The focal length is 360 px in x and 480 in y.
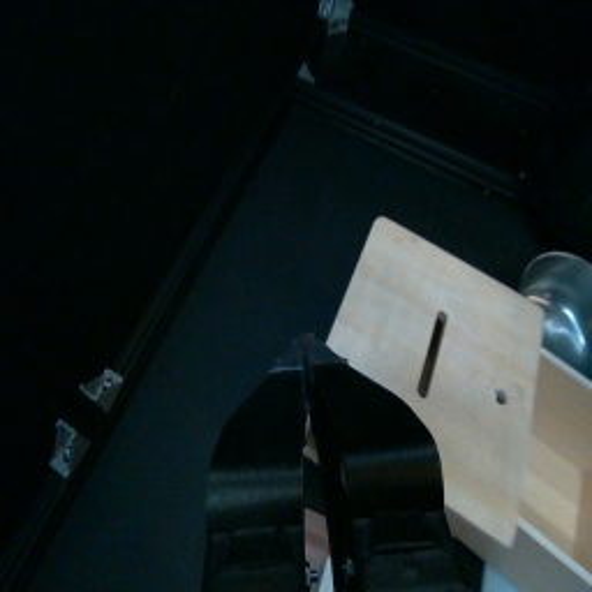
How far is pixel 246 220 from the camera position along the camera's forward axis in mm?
455

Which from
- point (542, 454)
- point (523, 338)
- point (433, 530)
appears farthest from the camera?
point (542, 454)

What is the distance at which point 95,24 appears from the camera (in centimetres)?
24.2

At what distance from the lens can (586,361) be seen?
399 millimetres

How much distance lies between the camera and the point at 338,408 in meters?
0.093

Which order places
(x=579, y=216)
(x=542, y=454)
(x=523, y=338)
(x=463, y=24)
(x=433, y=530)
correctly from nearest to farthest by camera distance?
(x=433, y=530), (x=523, y=338), (x=542, y=454), (x=579, y=216), (x=463, y=24)

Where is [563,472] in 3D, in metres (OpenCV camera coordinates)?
(0.270, 0.129, 0.352)

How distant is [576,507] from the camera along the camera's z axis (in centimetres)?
34.1

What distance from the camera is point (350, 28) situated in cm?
65.4

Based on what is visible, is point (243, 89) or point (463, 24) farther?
point (463, 24)

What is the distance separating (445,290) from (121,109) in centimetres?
28.5

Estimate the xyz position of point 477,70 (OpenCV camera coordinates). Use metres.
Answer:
(0.326, -0.298, 0.620)

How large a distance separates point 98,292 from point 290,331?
191mm

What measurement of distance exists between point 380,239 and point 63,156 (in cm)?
25.0

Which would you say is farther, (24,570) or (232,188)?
(232,188)

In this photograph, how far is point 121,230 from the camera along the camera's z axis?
1.046ft

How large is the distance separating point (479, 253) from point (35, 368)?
48.1 cm

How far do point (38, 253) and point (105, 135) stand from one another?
82mm

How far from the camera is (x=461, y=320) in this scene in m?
0.293

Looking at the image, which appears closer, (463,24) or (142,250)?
(142,250)

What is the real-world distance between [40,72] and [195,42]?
6.13 inches

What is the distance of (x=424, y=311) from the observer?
29.4 cm

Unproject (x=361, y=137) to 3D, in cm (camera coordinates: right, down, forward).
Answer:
(10.6, -17.8, 52.7)
